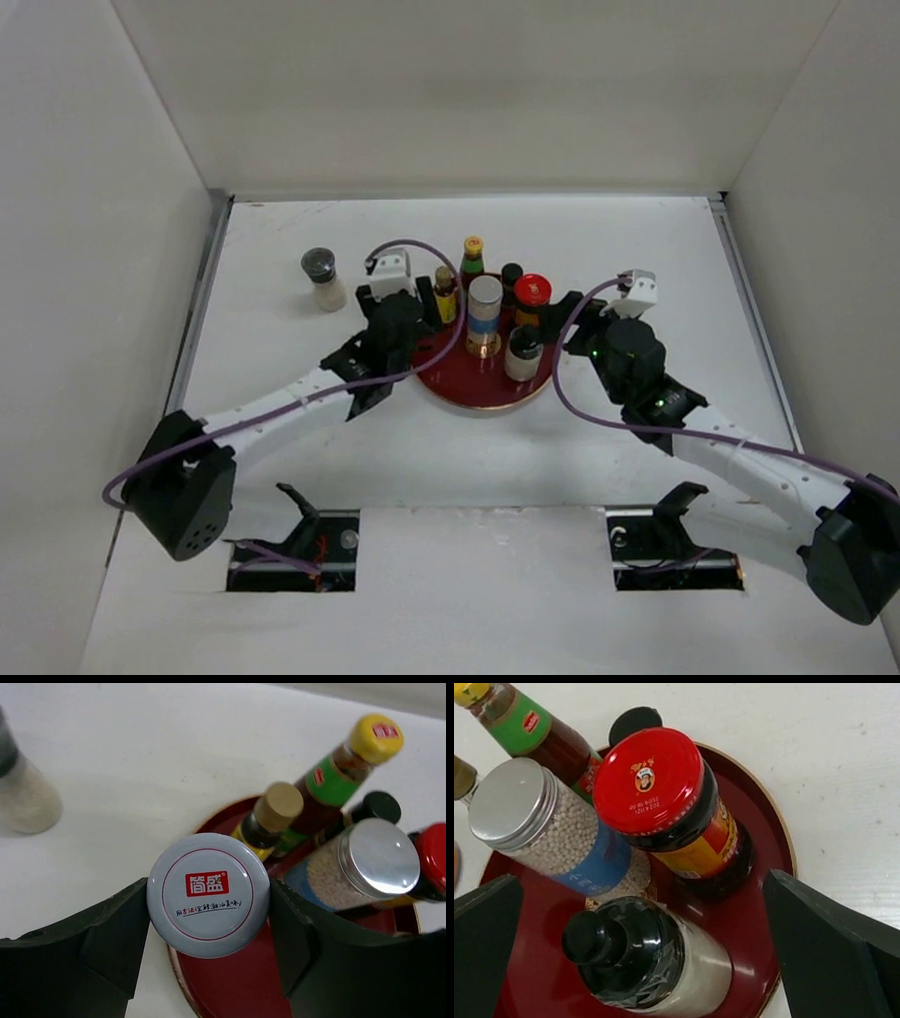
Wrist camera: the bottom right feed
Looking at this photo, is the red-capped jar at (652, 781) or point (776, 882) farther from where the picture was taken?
the red-capped jar at (652, 781)
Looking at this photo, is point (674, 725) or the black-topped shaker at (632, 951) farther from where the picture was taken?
point (674, 725)
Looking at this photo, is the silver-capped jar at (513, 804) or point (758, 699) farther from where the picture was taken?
point (758, 699)
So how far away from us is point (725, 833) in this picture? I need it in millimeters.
274 millimeters
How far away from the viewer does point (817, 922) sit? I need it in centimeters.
10.2 centimeters
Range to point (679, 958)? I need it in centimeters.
22.5 centimeters
